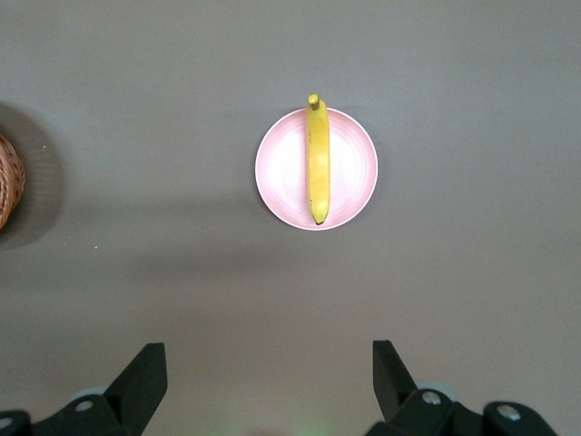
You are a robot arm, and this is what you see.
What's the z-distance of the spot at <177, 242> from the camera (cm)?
About 60.3 centimetres.
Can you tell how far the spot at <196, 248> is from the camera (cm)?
About 60.5 centimetres.
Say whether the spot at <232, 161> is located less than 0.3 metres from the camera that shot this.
Nope.
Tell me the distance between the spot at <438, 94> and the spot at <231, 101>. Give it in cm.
About 33.4 centimetres.
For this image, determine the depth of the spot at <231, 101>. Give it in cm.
About 56.3 centimetres.
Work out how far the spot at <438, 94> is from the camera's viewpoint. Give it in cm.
About 56.4 centimetres.
